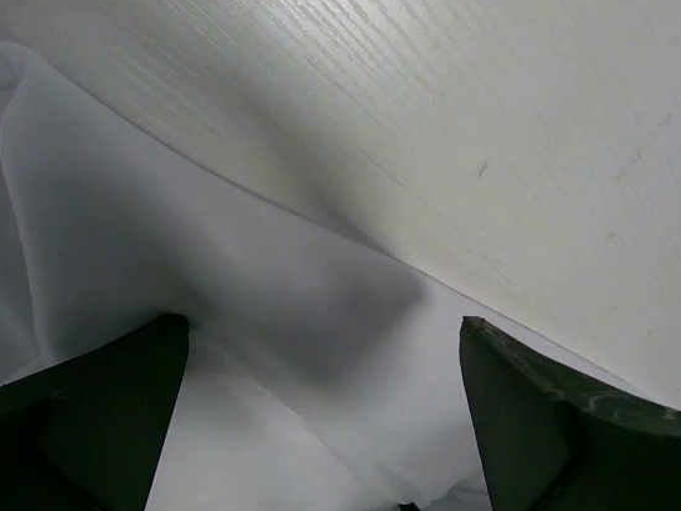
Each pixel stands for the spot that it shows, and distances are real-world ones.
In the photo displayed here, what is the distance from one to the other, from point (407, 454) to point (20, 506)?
18.5cm

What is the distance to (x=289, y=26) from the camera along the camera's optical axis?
0.116 m

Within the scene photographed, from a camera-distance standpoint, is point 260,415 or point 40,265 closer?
point 40,265

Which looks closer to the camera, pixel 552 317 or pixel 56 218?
pixel 56 218

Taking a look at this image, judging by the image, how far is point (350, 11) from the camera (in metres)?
0.119

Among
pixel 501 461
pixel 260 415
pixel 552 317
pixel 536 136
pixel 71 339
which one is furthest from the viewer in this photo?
pixel 552 317

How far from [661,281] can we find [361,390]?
153 millimetres

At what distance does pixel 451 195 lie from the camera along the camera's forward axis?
0.523 ft

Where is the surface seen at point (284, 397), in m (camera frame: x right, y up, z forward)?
(-0.021, -0.053, 0.182)

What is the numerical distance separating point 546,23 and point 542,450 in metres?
0.114

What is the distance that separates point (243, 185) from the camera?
0.134 metres

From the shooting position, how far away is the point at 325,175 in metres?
0.140

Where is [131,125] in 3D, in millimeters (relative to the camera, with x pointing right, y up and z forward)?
(-49, 31, 116)

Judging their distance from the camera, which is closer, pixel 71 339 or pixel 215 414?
pixel 71 339

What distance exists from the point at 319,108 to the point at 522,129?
6.8 cm

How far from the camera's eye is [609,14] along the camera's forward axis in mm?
143

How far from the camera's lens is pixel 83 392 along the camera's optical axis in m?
0.091

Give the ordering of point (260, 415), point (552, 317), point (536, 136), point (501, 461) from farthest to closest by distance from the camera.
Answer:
point (552, 317) → point (260, 415) → point (536, 136) → point (501, 461)

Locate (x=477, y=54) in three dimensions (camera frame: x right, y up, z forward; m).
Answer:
(0.038, 0.055, 0.136)

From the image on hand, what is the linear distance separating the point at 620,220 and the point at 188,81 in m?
0.169

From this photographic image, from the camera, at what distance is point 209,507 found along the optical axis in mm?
204

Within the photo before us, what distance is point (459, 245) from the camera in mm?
172

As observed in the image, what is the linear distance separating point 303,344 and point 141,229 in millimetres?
69
